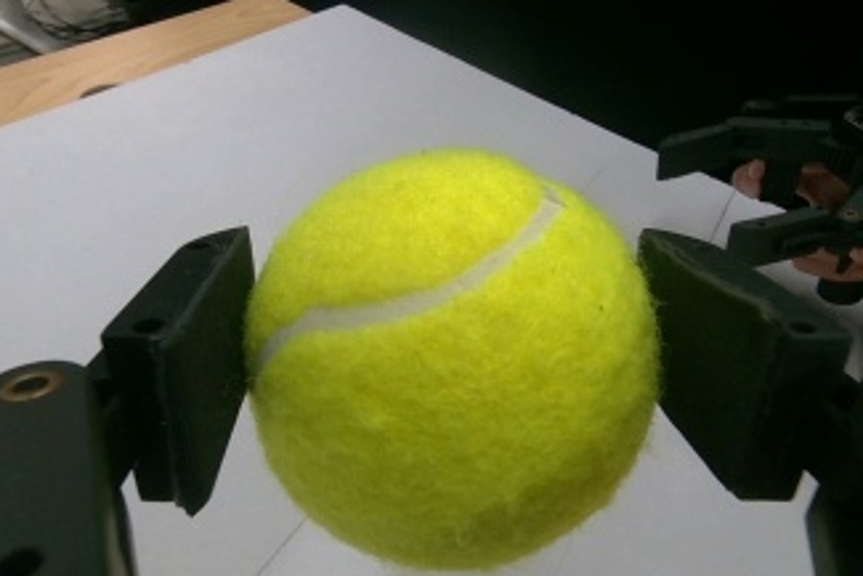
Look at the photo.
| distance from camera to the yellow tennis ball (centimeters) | 7.4 |
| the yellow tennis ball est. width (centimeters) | 6.3 |
